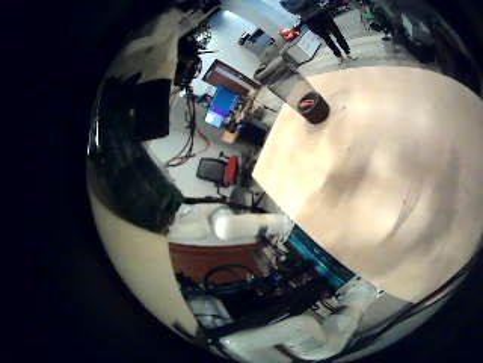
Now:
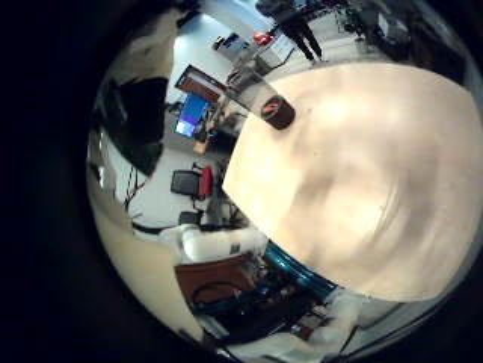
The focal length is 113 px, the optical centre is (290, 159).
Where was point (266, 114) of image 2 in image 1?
[302, 108]
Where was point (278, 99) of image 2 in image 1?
[315, 94]
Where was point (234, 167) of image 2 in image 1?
[267, 156]
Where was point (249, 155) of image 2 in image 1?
[282, 146]
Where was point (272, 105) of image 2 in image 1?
[309, 100]
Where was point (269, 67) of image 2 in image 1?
[296, 63]
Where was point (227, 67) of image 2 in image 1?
[253, 62]
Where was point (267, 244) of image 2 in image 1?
[292, 231]
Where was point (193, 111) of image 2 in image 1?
[223, 103]
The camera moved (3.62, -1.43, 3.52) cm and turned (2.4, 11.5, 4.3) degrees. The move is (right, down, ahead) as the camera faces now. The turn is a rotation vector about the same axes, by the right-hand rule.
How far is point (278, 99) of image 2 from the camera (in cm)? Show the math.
In image 1: (315, 94)
Lens distortion: too large to triangulate
Depth by eye ≈ 36.5 cm
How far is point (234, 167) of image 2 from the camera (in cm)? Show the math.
In image 1: (267, 156)
Lens distortion: small
Corrected for the turn = (267, 156) rotated by (-2.4, -11.5, -4.3) degrees = (242, 163)
Shift in x = 242 - 234 = 8 px, too small to triangulate
Depth by eye ≈ 62.1 cm
